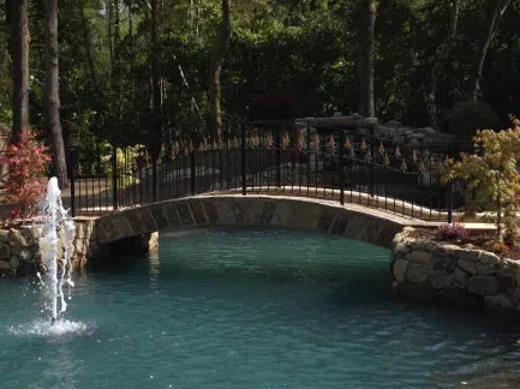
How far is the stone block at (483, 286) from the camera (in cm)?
1041.4
